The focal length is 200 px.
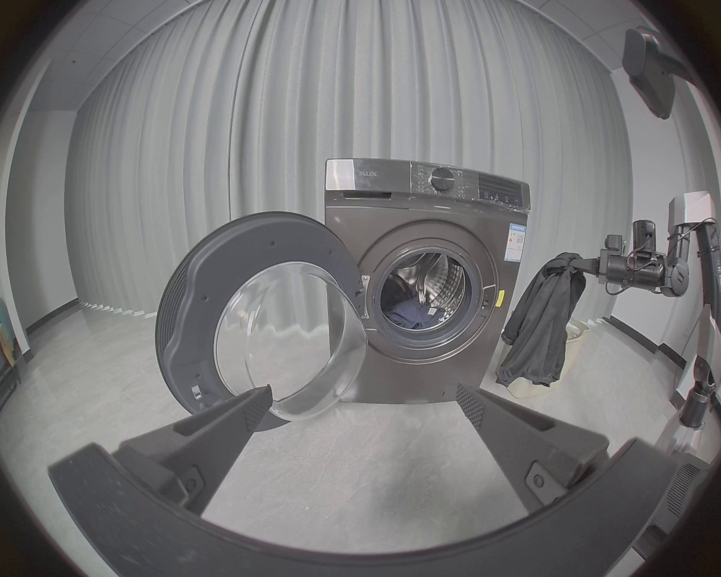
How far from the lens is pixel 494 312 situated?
56.6 centimetres

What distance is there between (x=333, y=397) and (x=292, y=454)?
37.9cm

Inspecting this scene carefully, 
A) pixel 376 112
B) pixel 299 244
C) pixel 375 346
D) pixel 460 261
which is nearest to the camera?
pixel 299 244

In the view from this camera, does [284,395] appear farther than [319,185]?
No

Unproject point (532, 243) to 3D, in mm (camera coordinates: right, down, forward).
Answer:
(1119, -291, 1012)

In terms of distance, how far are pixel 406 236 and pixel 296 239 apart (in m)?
0.30

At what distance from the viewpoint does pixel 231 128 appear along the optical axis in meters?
0.78

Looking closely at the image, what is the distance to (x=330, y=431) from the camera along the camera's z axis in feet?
2.00

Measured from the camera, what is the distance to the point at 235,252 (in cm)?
25.1

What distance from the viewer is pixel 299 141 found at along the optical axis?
830 mm

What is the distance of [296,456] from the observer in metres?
0.50

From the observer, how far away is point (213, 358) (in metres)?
0.25

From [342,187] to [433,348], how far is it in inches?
22.06

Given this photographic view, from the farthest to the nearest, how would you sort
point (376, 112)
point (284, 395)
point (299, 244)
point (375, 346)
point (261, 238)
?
point (376, 112), point (375, 346), point (284, 395), point (299, 244), point (261, 238)

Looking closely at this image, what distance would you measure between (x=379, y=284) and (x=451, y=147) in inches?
34.19

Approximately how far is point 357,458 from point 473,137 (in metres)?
1.57

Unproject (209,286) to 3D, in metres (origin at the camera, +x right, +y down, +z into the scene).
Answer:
(-0.208, -0.003, 0.231)

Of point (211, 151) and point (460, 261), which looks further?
point (211, 151)

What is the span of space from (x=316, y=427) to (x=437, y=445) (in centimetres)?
43.7

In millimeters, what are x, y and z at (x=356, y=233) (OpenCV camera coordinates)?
(-11, -144, 508)

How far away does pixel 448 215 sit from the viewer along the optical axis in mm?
474

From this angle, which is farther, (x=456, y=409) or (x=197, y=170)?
(x=197, y=170)

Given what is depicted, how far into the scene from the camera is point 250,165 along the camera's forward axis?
2.881 ft
